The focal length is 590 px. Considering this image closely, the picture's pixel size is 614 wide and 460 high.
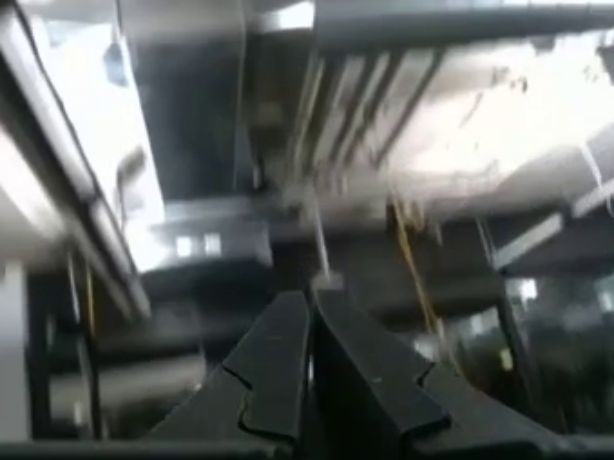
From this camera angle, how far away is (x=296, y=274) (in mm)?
4821

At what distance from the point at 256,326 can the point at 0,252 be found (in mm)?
4096

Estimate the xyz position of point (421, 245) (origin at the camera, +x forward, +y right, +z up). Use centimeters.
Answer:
(495.0, 92.4, -12.4)

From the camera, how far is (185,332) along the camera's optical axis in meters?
4.542

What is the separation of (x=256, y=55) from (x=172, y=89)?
45.9 cm

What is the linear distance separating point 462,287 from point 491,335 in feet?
1.407

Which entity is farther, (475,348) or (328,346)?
(475,348)

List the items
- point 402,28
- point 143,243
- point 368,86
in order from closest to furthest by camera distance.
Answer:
point 402,28 < point 368,86 < point 143,243

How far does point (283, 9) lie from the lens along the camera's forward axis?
2.634m

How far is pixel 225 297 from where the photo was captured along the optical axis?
4.662 metres

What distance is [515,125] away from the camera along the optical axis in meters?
3.844

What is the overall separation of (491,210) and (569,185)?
614 millimetres

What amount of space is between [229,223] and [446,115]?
176.8 centimetres

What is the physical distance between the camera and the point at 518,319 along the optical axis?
4682 millimetres

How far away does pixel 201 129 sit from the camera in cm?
328.7

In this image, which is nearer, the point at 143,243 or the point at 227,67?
the point at 227,67

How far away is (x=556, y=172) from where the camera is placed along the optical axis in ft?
14.637

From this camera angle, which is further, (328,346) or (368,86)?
(368,86)

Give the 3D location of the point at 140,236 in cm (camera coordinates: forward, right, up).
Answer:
(420.0, -120.8, -4.5)

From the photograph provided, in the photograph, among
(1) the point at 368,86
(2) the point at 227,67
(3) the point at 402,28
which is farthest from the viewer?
(1) the point at 368,86

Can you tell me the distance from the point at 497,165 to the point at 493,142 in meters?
0.333

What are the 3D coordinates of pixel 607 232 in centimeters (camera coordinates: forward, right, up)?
(451.8, 220.6, -1.8)

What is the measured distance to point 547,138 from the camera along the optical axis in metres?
4.027
